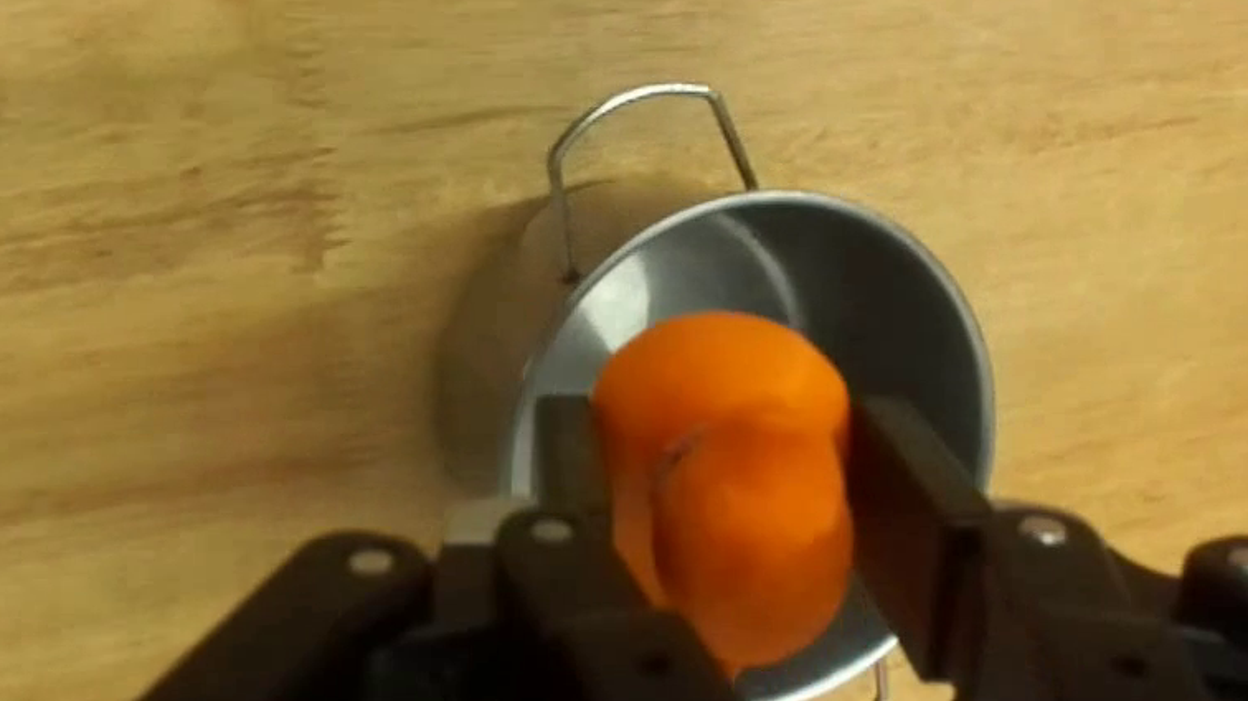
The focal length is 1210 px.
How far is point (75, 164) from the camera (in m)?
0.240
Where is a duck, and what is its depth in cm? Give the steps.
Location: (753, 523)
Opposite edges: (705, 312), (763, 667)
Size in pixels = sqrt((763 - 705)^2 + (667 - 312)^2) = 360 px
Actual size ≈ 4.7 cm
Distance from the camera = focal length * actual size / size in pixels = 1210 * 4.7 / 360 = 15.8 cm
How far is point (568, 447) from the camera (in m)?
0.148
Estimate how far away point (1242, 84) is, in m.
0.304
